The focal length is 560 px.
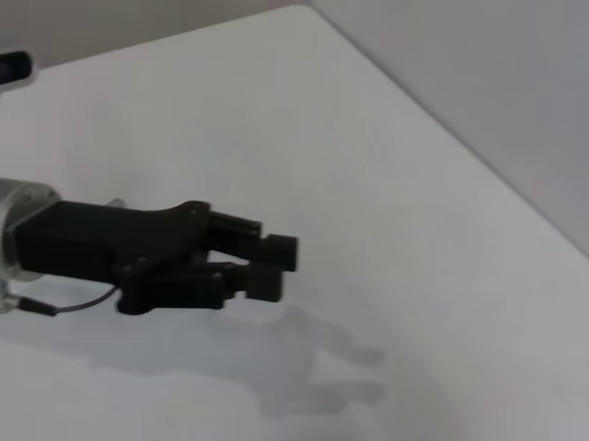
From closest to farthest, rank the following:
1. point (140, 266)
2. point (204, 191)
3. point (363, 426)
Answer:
1. point (140, 266)
2. point (363, 426)
3. point (204, 191)

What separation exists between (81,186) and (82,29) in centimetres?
41.1

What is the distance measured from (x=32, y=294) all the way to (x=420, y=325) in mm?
319

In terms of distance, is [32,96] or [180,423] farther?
[32,96]

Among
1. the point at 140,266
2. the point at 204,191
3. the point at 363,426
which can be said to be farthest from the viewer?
the point at 204,191

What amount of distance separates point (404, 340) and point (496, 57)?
0.255 m

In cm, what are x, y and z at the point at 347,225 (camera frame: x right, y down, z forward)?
(4.3, 0.3, 51.0)

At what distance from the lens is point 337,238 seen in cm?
50.0

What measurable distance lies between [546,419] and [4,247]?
0.357 meters

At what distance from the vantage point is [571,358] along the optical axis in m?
0.412

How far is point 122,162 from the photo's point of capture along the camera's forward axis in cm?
58.2

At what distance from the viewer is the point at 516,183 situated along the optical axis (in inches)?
20.07

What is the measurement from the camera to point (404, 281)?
1.526ft

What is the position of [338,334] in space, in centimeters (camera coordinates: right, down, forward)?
(2.9, 8.8, 43.3)

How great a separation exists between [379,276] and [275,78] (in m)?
0.318

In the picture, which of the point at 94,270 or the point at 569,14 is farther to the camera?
the point at 569,14

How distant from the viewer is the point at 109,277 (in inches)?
11.53

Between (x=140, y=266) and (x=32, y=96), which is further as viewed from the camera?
(x=32, y=96)

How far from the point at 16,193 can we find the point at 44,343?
0.174 m

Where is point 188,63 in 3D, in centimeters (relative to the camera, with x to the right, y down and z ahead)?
(-14.2, -20.0, 70.8)

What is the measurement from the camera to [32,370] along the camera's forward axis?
42.0 cm

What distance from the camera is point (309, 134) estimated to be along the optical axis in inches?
23.72

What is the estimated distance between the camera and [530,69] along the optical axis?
448 mm
